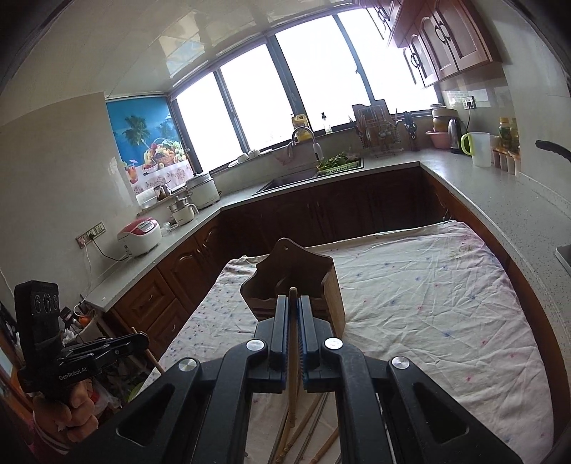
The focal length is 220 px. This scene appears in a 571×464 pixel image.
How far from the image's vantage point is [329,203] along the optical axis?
4.461 feet

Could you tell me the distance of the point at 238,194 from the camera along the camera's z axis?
184.9 cm

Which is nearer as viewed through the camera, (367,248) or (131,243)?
(367,248)

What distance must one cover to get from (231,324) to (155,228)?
1.124 meters

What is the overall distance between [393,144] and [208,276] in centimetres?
161.9

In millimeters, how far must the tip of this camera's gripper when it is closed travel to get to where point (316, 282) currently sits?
232

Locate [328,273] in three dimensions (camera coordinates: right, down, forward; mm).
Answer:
(56, 43, 320)

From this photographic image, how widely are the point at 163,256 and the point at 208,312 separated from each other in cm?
76.8

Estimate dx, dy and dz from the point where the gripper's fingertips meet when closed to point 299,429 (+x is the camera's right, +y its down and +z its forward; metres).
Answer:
(0.011, 0.222, 0.097)

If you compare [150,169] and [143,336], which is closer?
[143,336]

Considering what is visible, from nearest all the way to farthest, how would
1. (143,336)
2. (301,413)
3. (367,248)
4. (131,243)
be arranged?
1. (143,336)
2. (301,413)
3. (367,248)
4. (131,243)

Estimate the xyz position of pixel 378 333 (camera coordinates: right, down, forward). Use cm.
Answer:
(15.2, 15.4, 33.7)

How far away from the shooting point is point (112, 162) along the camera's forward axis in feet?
4.046

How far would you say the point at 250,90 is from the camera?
175.5 cm

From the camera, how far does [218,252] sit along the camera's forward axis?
1.566 metres

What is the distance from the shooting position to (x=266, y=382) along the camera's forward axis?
6.8 cm

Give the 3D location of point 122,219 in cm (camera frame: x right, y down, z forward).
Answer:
(-129.0, -19.3, 132.8)

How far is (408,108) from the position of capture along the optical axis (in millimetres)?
1426

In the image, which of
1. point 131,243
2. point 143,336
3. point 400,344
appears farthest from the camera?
point 131,243

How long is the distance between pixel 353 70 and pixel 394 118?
645 mm

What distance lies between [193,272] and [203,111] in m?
1.805

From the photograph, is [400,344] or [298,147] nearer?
[400,344]

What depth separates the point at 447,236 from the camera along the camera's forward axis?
471mm

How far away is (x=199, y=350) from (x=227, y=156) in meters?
2.183

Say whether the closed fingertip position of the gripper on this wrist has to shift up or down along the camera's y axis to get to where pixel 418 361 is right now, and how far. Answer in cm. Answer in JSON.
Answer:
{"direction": "down", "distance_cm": 14.1}

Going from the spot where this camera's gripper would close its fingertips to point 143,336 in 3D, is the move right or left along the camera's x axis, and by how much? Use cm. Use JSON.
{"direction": "left", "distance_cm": 15.2}

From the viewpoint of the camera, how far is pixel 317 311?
31.6 centimetres
